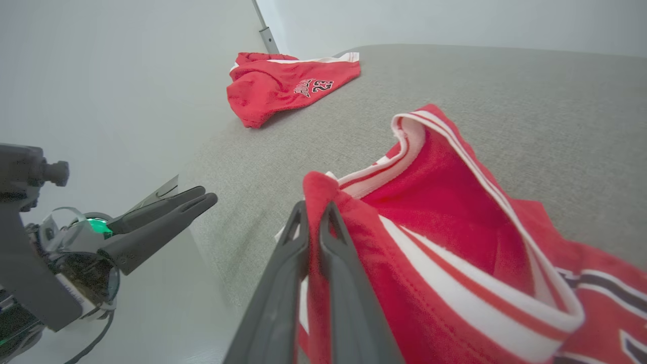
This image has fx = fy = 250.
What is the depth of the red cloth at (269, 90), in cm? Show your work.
Physical size ≈ 15.6 cm
Edges: (227, 90), (334, 90)
Size in pixels = 334 - 227 = 107 px
Depth = focal length · physical size / size in pixels = 250 · 15.6 / 107 = 36.4 cm
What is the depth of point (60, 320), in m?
0.133
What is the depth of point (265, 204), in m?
0.256
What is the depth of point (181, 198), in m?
0.227
